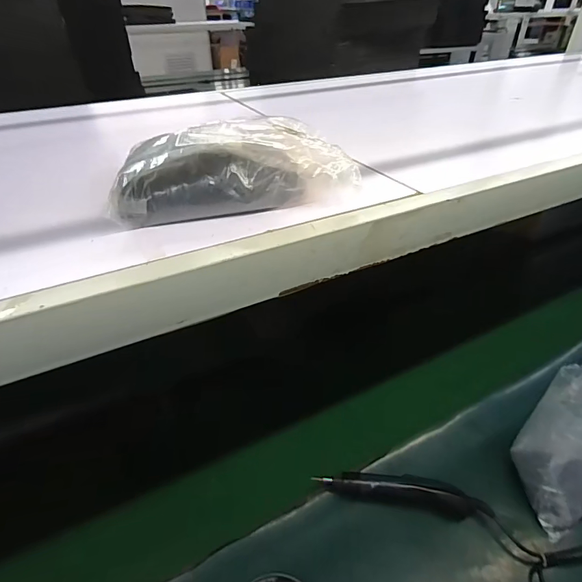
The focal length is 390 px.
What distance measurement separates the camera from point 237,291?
30.3cm

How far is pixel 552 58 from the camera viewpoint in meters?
1.32

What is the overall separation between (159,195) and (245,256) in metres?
0.10

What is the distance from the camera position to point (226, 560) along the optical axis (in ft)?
1.72

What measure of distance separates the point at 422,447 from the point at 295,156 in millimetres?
521

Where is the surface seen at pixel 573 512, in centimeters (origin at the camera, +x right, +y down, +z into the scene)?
(40.9, 32.0, 55.7)

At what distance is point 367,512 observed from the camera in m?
0.60

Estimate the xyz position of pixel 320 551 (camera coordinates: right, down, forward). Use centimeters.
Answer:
(4.2, 36.6, 54.3)

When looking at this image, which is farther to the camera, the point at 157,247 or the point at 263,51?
the point at 263,51

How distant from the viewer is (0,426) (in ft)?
3.02

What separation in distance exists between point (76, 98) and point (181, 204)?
3.394ft

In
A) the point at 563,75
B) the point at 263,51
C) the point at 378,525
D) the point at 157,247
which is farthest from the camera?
the point at 263,51

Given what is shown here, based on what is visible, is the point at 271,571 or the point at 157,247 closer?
the point at 157,247

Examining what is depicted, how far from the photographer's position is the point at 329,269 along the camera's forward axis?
34.5 cm

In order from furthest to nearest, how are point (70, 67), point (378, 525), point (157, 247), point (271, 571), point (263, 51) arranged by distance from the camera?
point (263, 51) → point (70, 67) → point (378, 525) → point (271, 571) → point (157, 247)

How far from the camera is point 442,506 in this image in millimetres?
605

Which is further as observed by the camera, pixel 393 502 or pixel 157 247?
pixel 393 502

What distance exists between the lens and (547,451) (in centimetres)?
56.5

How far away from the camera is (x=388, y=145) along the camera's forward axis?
1.16 metres

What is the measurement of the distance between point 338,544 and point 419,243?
44.9 centimetres

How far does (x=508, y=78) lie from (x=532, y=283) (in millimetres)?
766

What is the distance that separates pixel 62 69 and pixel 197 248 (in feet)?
3.50

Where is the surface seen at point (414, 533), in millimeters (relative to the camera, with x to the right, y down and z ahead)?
(183, 361, 573)
